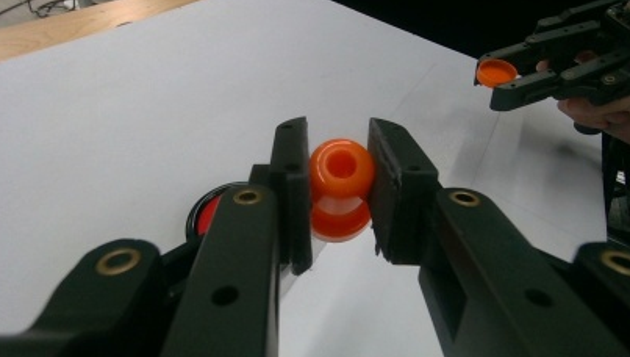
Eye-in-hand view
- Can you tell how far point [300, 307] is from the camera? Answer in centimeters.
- Roughly 18.9 cm.
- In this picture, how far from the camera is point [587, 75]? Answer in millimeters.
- 228 mm, roughly.
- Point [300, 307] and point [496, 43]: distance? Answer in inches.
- approx 21.4 in
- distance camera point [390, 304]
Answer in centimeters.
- Depth: 19.9 cm.
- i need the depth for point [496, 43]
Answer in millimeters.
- It's 539 mm away.
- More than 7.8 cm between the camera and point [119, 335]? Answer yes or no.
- No.
